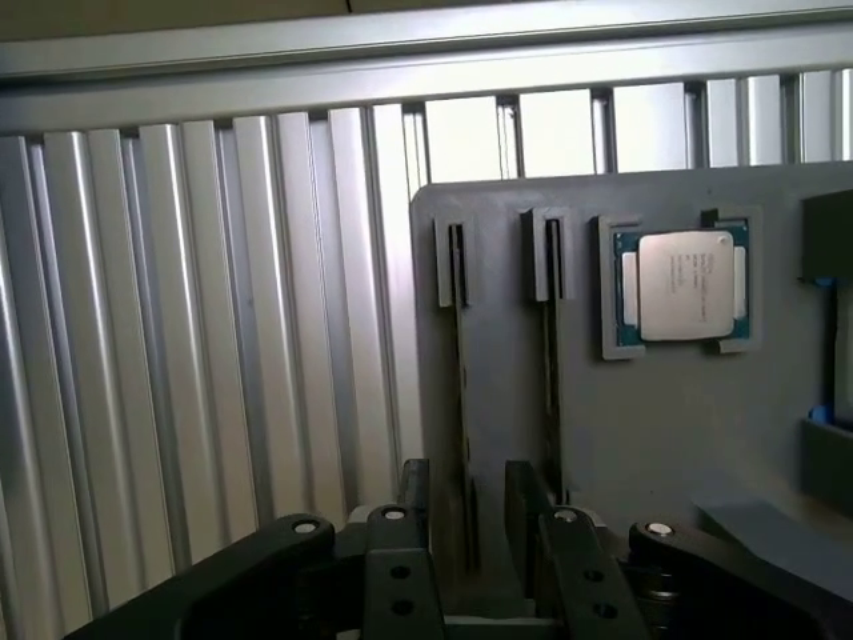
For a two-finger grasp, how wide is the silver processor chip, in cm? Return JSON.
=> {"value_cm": 3.8}
